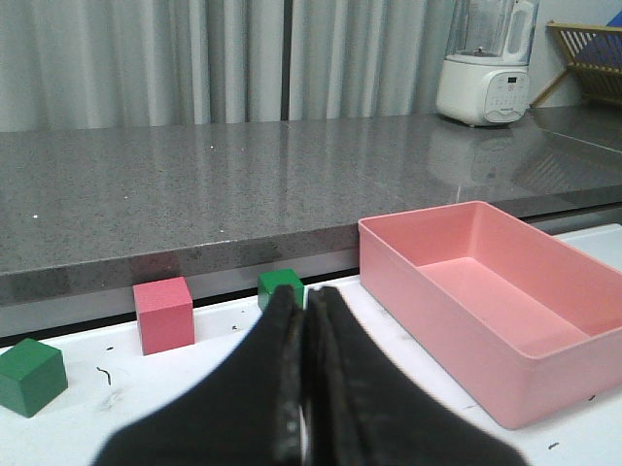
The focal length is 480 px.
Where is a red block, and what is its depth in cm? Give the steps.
Pixel: (162, 301)
Edges: (159, 280), (171, 347)
Size in pixels = sqrt((171 - 159)^2 + (347 - 280)^2) = 68 px
Physical size: about 8.1 cm
Depth = focal length * physical size / size in pixels = 480 * 8.1 / 68 = 57.2 cm
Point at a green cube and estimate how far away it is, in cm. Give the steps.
Pixel: (33, 378)
Edges: (34, 340), (34, 415)
Size in pixels = 415 - 340 = 75 px
Physical size: about 7.3 cm
Depth = focal length * physical size / size in pixels = 480 * 7.3 / 75 = 46.7 cm
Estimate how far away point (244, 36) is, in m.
1.179
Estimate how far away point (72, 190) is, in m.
0.755
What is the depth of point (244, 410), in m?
0.065
